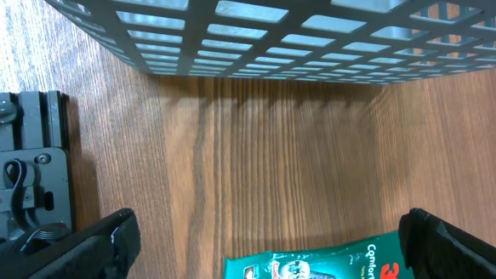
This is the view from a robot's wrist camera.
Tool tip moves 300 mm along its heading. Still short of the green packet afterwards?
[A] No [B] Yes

A

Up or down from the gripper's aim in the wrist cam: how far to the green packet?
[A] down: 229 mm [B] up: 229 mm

A

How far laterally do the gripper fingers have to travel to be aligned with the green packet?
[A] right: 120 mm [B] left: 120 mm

A

